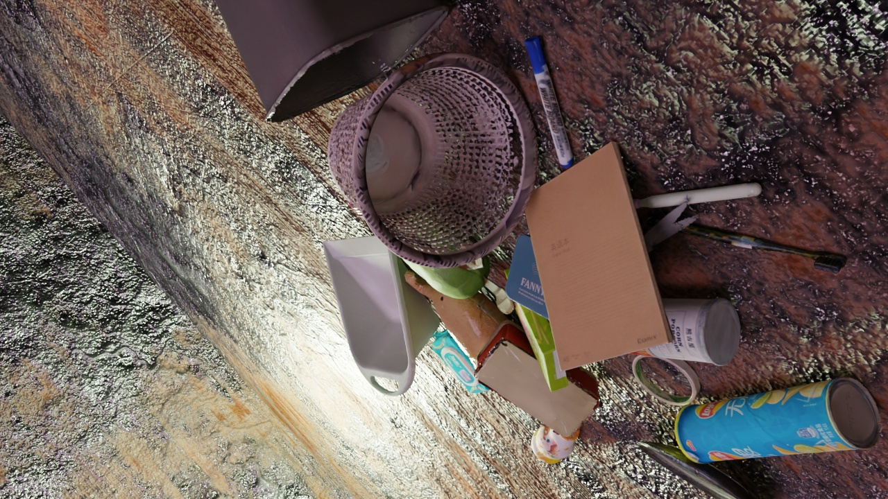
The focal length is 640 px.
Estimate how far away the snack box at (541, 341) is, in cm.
84.3
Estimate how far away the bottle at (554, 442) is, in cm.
104.5
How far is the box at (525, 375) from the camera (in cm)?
90.1
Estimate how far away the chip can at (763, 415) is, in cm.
69.7
